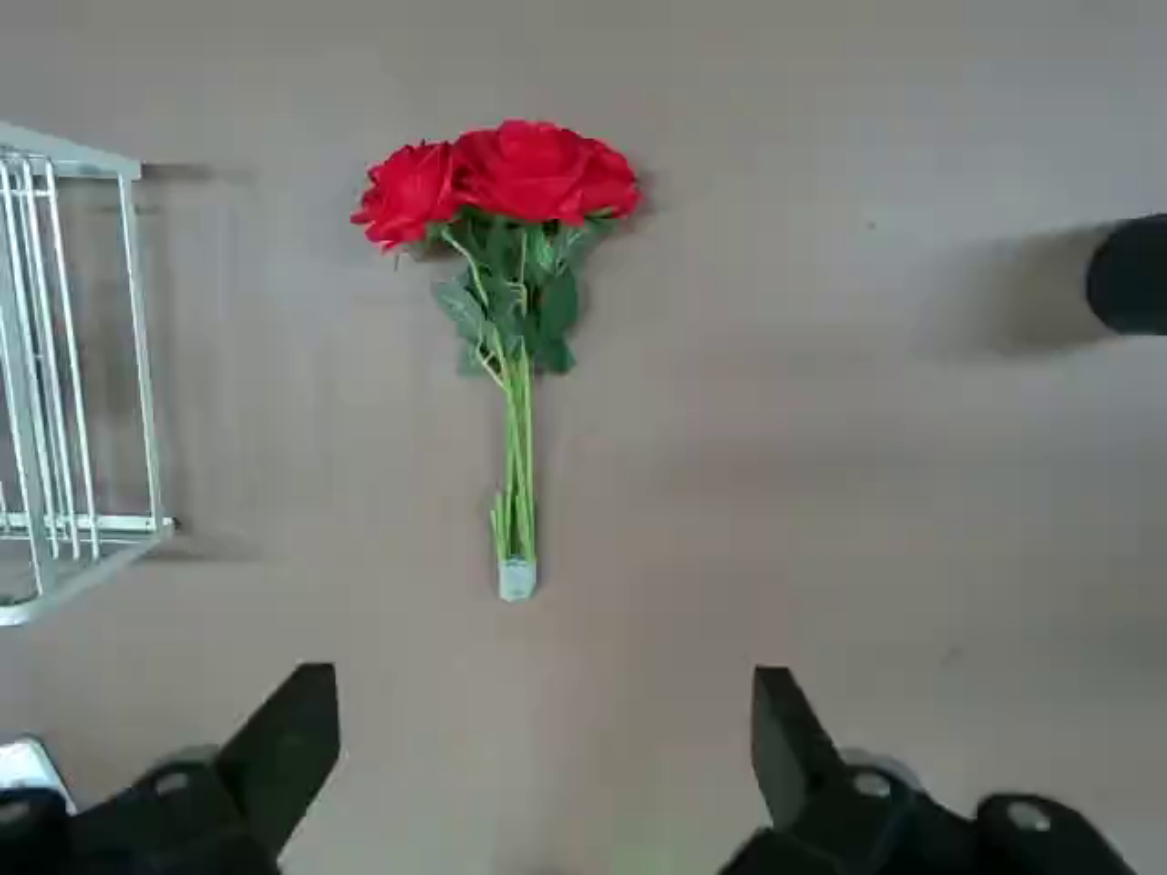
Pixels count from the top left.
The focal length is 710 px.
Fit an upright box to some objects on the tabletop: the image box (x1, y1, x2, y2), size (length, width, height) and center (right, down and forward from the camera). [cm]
- red rose bouquet: [352, 120, 640, 600]; [36.7, 18.6, 10.4]; [-9.2, -4.9, 55.1] cm

